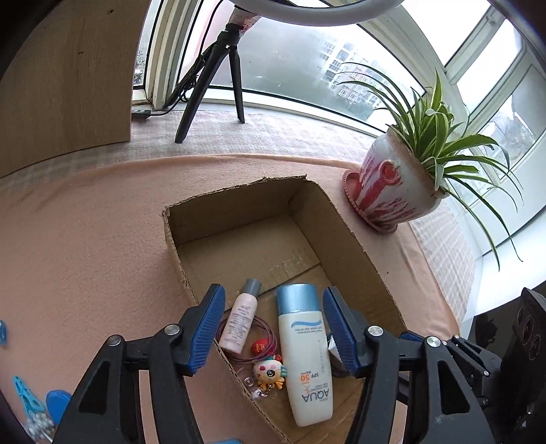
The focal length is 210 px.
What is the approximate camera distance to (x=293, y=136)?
0.409 metres

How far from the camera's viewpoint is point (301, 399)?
136mm

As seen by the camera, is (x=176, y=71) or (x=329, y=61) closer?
(x=176, y=71)

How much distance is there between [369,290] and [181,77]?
1.528ft

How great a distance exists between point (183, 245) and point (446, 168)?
0.367 meters

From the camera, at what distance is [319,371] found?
0.152 meters

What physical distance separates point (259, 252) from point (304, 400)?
6.24 inches

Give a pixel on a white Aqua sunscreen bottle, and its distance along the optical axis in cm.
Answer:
(304,352), 16.0 cm

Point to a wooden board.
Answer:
[65,85]

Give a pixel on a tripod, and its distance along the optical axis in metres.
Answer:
(206, 78), 0.223 metres

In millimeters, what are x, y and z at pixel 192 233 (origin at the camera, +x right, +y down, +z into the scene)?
(-79, 1, 193)

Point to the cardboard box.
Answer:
(171, 236)

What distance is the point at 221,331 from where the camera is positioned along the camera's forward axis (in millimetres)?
169

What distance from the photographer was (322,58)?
0.372 metres

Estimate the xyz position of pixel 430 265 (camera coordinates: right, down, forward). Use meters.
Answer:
(0.373, 0.079, 0.394)

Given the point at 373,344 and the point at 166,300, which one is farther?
the point at 166,300

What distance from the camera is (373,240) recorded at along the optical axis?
331mm

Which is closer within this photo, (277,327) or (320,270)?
(277,327)

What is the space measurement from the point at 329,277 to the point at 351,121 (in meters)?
0.588

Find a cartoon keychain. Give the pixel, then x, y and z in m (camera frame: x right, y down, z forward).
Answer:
(268,371), at (-0.005, 0.116, 0.148)

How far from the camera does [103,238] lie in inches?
6.46

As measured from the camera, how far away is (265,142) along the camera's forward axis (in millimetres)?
355

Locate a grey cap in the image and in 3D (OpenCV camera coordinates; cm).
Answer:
(252,287), at (-2.0, 5.1, 19.2)
